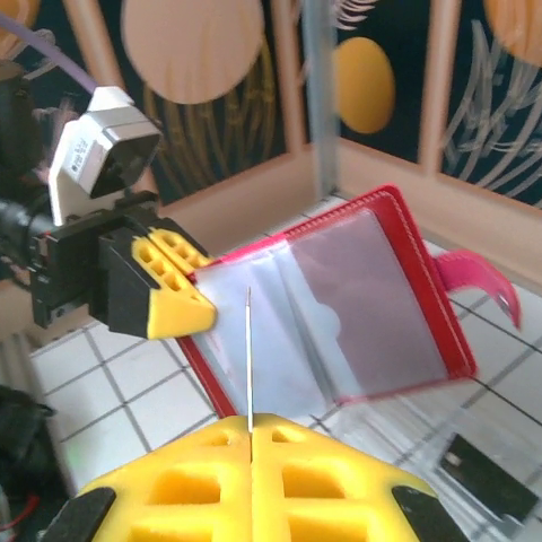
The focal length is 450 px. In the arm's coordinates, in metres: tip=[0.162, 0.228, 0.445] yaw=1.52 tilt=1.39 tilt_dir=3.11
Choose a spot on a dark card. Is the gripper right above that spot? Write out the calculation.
Dark card: pixel (489, 475)
Where the gripper would land: below the image
Offset right in the image: about 0.182 m
Offset up in the image: about 0.165 m
Image right, in the arm's axes = (cos(yaw), sin(yaw)) = (cos(1.52), sin(1.52)) = (0.051, 0.999)
Image up, in the arm's axes = (-sin(yaw), cos(yaw)) = (-0.999, 0.051)
Move = offset right * image right + offset up * image up = 0.182 * (0.051, 0.999) + 0.165 * (-0.999, 0.051) = (-0.156, 0.190) m
Target = tip + move = (0.162, 0.228) + (-0.156, 0.190) = (0.006, 0.418) m
Distance to move = sqrt((-0.156)^2 + 0.190^2) = 0.246 m
Lined up (within 0.02 m)? 0.246 >= 0.02, so no
